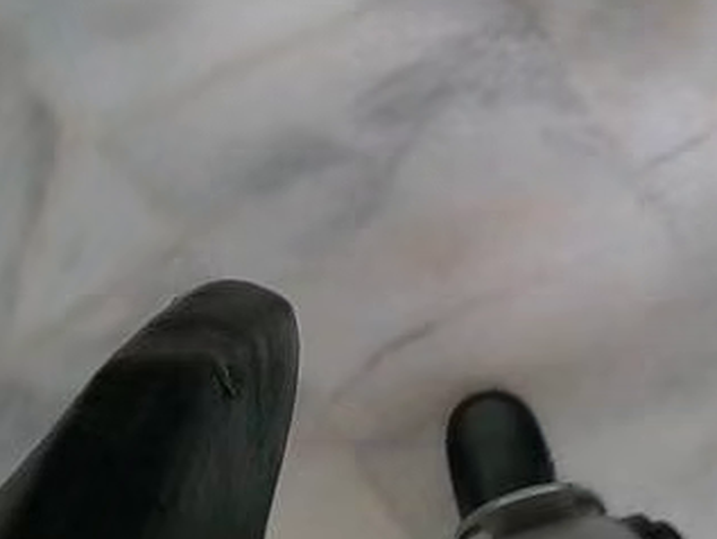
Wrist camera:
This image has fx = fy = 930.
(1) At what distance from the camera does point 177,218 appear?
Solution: approx. 26.3 inches
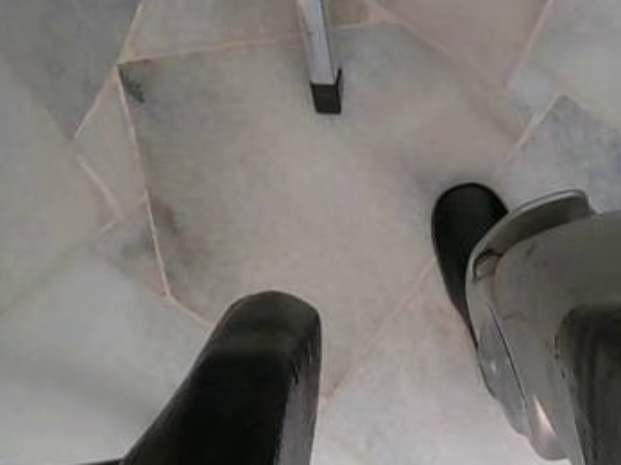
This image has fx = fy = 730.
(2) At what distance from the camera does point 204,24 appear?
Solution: approx. 25.2 inches
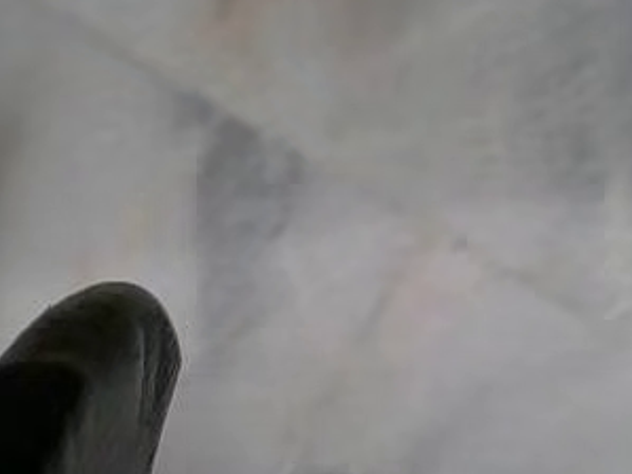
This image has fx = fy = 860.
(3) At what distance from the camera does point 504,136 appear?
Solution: approx. 27.0 inches
